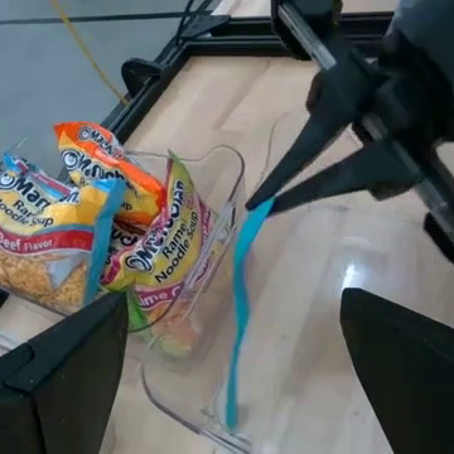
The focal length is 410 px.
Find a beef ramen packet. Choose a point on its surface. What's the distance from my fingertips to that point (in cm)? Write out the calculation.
Where the fingertips would meet: at (231, 302), depth ≈ 11.0 cm
Beef ramen packet: at (46, 220), depth ≈ 32.3 cm
Ahead = object depth − fingertip depth = 32.3 − 11.0 = 21.3 cm
Right of the fingertips ≈ -12.7 cm
Down from the fingertips ≈ -2.8 cm
Distance = √(ahead² + right² + down²) = √(21.3² + (-12.7)² + (-2.8)²) = 25.0 cm
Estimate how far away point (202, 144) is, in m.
0.505
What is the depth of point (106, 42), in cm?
283.1
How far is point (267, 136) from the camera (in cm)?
48.2
